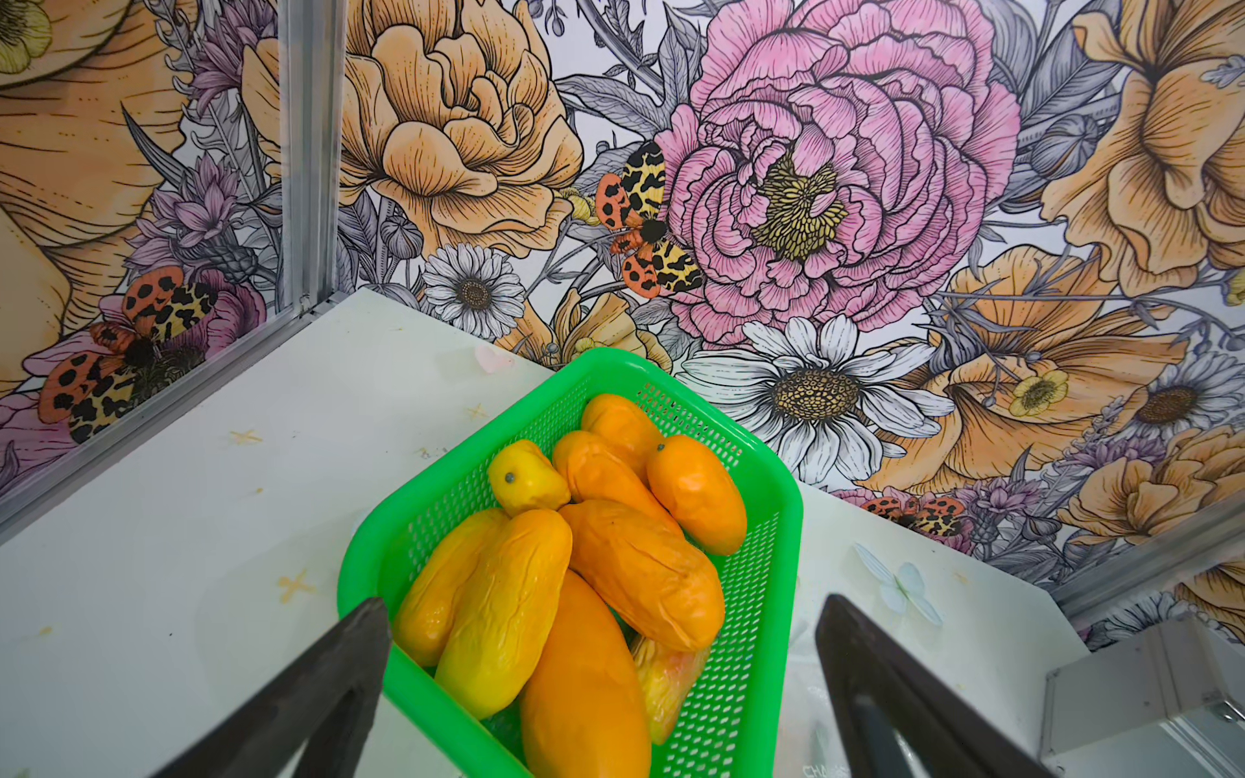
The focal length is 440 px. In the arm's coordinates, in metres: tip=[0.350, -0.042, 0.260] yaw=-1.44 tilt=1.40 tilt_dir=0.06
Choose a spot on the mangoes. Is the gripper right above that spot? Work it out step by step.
Mangoes: at (640, 572)
Where the gripper would land: below the image
Error right in the image ~ 0.090 m
Error up in the image ~ 0.118 m
Image right, in the arm's axes = (cos(yaw), sin(yaw)) = (cos(-1.44), sin(-1.44)) = (0.130, -0.991)
Image up, in the arm's axes = (-sin(yaw), cos(yaw)) = (0.991, 0.130)
Move = error right * image right + error up * image up = 0.090 * (0.130, -0.991) + 0.118 * (0.991, 0.130) = (0.129, -0.074) m
Goal = tip + move = (0.350, -0.042) + (0.129, -0.074) = (0.479, -0.116) m
Length of the move = sqrt(0.129**2 + (-0.074)**2) = 0.149 m
Lined up (within 0.02 m)? 0.149 >= 0.02, so no
